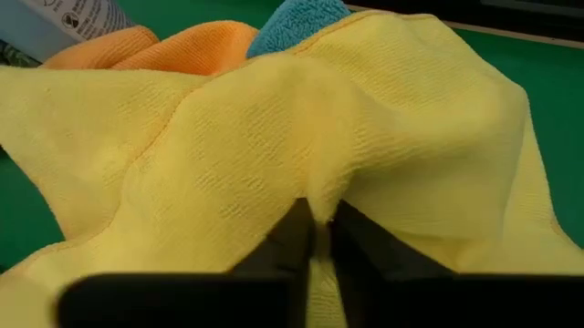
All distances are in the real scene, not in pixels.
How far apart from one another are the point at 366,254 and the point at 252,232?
53mm

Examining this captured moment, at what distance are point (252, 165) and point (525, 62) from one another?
21.0 cm

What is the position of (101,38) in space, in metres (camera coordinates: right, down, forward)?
(-0.112, -0.074, 0.173)

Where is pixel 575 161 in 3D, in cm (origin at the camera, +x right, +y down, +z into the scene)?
(17.3, -0.1, 17.8)

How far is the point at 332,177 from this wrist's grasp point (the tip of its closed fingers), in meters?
0.02

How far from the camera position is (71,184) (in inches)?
6.04

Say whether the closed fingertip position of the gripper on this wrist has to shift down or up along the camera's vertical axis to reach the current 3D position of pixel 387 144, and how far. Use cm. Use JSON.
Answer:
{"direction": "up", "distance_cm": 2.5}

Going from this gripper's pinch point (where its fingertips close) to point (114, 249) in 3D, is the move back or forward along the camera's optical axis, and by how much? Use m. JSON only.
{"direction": "forward", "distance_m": 0.024}

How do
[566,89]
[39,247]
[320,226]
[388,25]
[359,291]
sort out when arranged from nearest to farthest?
[359,291] → [320,226] → [388,25] → [566,89] → [39,247]

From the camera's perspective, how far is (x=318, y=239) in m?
0.10

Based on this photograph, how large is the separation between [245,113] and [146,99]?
5.8cm

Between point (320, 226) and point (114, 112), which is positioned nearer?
point (320, 226)

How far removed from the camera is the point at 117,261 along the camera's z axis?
0.13 meters

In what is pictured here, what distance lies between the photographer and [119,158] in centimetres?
14.3

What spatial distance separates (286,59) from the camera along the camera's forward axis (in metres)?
0.12

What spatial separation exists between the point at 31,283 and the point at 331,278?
13.9 cm

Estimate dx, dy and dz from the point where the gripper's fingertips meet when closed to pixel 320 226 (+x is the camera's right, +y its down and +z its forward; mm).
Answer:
(-1, 2, -13)

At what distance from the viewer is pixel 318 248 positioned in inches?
3.86

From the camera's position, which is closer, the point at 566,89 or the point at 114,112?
the point at 114,112

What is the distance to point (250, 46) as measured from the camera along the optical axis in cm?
15.1

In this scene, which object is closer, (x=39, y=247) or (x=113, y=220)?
(x=113, y=220)

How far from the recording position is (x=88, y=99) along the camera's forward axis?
5.56 inches

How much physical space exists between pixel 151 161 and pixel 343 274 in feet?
0.31

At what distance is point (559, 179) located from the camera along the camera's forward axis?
0.583 ft

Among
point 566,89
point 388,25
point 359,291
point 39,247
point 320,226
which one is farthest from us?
point 39,247

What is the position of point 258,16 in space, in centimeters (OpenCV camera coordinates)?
(-2.8, -12.9, 25.8)

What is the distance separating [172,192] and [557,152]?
8.80 inches
